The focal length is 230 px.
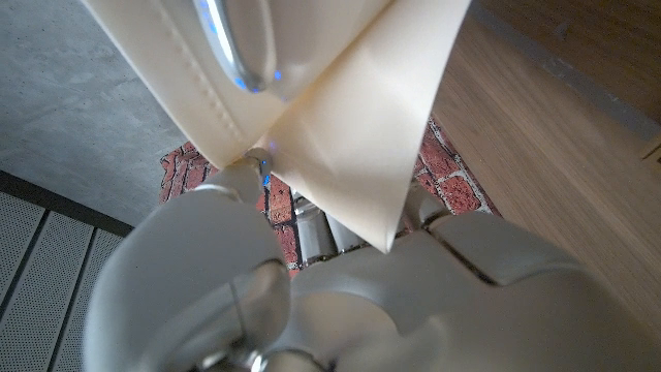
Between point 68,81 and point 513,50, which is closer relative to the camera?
point 513,50

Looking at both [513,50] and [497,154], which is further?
[497,154]

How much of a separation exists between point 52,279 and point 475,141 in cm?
158.6

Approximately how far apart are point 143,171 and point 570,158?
1.42 metres

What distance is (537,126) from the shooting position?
1.090ft

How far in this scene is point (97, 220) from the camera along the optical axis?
3.923ft

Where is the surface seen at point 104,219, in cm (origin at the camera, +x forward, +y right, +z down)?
(123.5, -118.7, 13.7)

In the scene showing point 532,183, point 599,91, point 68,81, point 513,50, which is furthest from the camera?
point 68,81

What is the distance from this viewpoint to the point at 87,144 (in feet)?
3.02

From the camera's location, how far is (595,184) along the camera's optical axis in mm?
281

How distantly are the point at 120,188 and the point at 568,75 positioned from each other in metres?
1.56

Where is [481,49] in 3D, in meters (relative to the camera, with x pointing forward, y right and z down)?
(0.389, 0.264, -0.222)

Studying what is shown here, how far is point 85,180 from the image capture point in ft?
3.44

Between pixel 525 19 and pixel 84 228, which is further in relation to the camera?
pixel 84 228

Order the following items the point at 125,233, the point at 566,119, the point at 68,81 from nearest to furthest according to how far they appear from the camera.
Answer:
the point at 566,119 < the point at 68,81 < the point at 125,233

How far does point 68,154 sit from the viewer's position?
932mm

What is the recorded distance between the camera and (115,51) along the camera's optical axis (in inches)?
28.25

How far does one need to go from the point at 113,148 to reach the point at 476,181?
1312 millimetres

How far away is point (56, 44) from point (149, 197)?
2.332 feet

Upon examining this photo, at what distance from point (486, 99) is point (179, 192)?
0.82 metres

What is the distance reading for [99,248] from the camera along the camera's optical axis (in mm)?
1165

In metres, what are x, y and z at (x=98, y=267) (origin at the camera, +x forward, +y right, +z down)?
(1.135, -1.121, 0.341)

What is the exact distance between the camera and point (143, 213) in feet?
4.30
